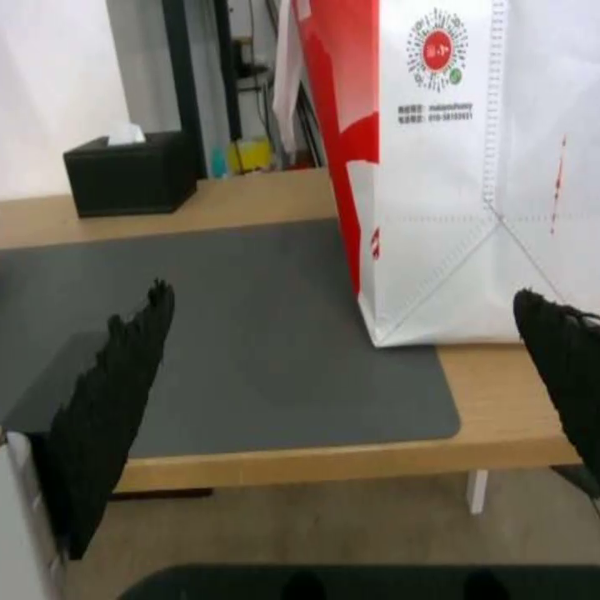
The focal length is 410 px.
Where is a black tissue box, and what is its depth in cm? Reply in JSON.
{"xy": [142, 177], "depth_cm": 73.2}
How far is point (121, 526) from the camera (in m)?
1.233
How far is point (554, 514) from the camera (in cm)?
118.6
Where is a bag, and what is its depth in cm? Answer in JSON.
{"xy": [479, 119], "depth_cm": 32.4}
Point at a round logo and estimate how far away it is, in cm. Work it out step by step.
Position in the image: (437, 44)
Opposite edges: (406, 46), (466, 52)
Apparent span = sqrt((466 - 406)**2 + (52 - 46)**2) = 60 px
Real span ~ 4.6 cm
Depth = focal length * real span / apparent span = 410 * 4.6 / 60 = 31.4 cm
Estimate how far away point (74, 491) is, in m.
0.074
